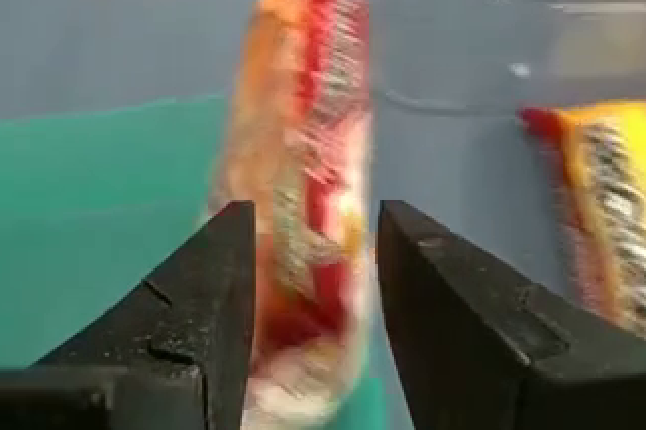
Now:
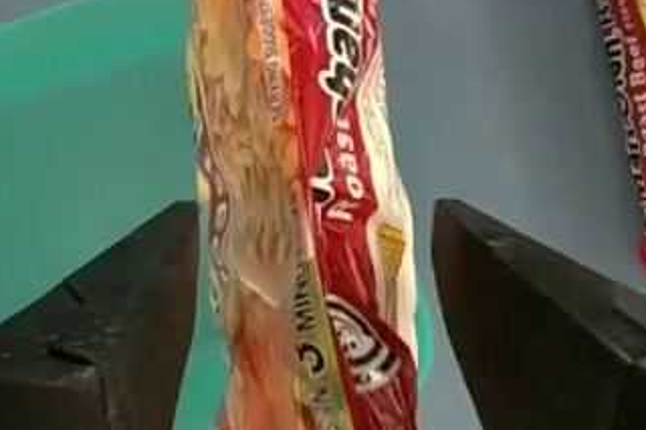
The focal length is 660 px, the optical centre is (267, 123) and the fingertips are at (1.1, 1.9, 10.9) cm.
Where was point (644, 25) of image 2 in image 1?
[590, 219]
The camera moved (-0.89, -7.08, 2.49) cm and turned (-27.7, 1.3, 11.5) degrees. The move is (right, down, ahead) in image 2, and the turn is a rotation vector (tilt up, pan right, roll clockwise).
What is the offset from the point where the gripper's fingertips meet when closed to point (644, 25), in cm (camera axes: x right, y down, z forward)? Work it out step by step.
Match in image 1: (590, 219)
Lens distortion: small
With the camera's turn undone = (590, 219) rotated by (27.7, -1.3, -11.5) degrees = (574, -179)
Parallax in y = -179 - 25 = -204 px
Pixels from centre = -179 - 123 = -302 px
Depth = (focal length × move down - pixels from centre × move ahead) / parallax = (660 × (-7.08) - (-302) × 2.49) / (-204) = (-4672.8 - (-751.98)) / (-204) = -3920.82 / (-204) = 19.2 cm
Right of the camera = (x - centre x) × depth / focal length = (644 - 267) × 19.2 / 660 = 11.0 cm
Down from the camera = (y - centre y) × depth / focal length = (25 - 123) × 19.2 / 660 = -2.9 cm
From the fingertips = (right, down, depth) - fingertips = (11.0, -2.9, 19.2) - (1.1, 1.9, 10.9) = (9.9, -4.8, 8.3) cm
Is that point where the fingertips would close? no
